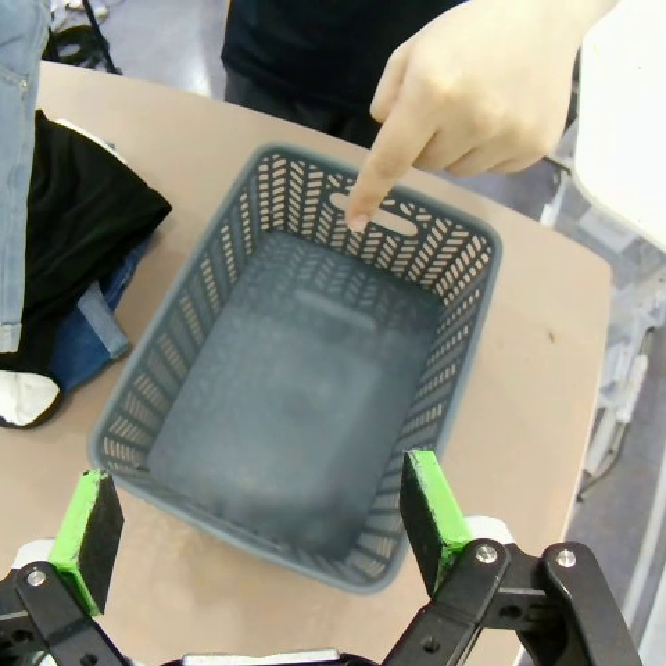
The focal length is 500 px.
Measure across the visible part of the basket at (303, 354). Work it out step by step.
Real size ≈ 21.9 cm
Edge pixels: (162, 304), (452, 420)
Size in pixels = √((452 - 162)² + (420 - 304)²) = 312 px
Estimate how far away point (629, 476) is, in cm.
132.4
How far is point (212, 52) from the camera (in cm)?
184.5
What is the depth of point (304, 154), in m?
0.404
